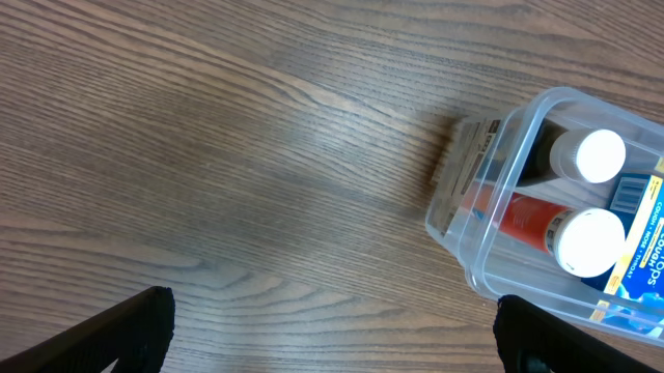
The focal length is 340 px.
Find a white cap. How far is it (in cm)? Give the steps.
Position in the image: (586, 159)
Endpoints: (587, 128), (587, 181)
Apparent size = 181 − 128 = 53 px
Physical size ≈ 2.8 cm
Depth = focal length × physical size / apparent size = 340 × 2.8 / 53 = 18.0 cm
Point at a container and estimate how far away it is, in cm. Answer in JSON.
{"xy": [508, 268], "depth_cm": 31.7}
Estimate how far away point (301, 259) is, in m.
0.284
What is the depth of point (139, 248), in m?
0.262
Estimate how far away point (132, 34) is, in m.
0.237
